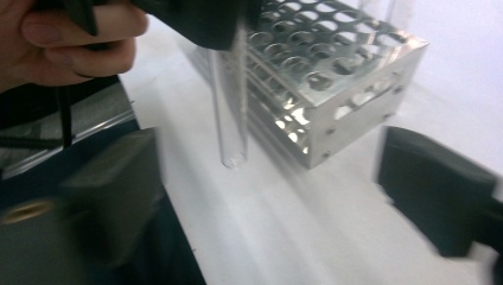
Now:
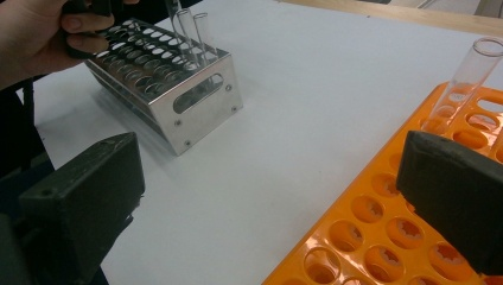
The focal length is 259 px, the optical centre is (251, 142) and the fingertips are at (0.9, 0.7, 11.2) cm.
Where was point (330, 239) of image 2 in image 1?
out of view
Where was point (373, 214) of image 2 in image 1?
out of view
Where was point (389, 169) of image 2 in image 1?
out of view
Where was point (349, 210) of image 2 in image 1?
out of view
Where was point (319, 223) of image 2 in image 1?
out of view
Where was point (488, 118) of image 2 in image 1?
out of view
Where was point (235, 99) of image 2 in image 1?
[394, 103]
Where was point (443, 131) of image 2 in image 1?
out of view
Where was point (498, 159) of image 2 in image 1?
out of view
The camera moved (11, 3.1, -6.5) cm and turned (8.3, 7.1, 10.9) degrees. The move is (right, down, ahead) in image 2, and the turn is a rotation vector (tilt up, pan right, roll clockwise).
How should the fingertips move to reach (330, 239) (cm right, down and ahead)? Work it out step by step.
Same point in image 1: out of view, so can't triangulate
Depth by eye ~ 14.8 cm
Right of the camera = (x - centre x) * depth / focal length = (330 - 251) * 14.8 / 259 = 4.5 cm
Down from the camera = (y - centre y) * depth / focal length = (239 - 142) * 14.8 / 259 = 5.5 cm
From the fingertips = (right, down, depth) - fingertips = (4.5, 5.5, 14.8) - (0.9, 0.7, 11.2) = (3.6, 4.8, 3.6) cm
Between the fingers? no
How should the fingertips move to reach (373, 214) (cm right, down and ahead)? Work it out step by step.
Same point in image 1: out of view, so can't triangulate
Depth by eye ~ 15.7 cm
Right of the camera = (x - centre x) * depth / focal length = (373 - 251) * 15.7 / 259 = 7.4 cm
Down from the camera = (y - centre y) * depth / focal length = (214 - 142) * 15.7 / 259 = 4.4 cm
From the fingertips = (right, down, depth) - fingertips = (7.4, 4.4, 15.7) - (0.9, 0.7, 11.2) = (6.5, 3.7, 4.5) cm
Between the fingers? no
